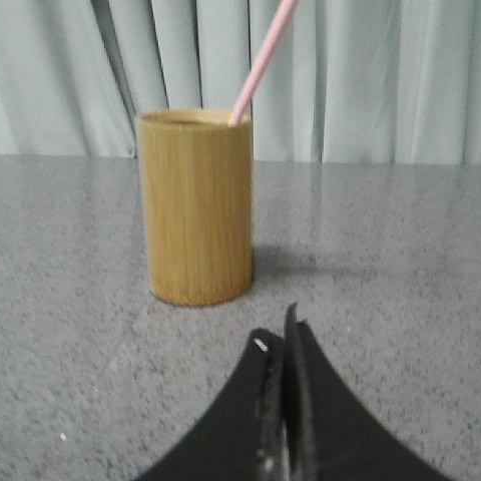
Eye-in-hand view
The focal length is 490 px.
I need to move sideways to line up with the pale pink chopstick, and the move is 0.5 inches to the left.
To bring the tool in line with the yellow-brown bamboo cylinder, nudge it left.
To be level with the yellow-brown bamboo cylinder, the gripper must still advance 8.7 inches.
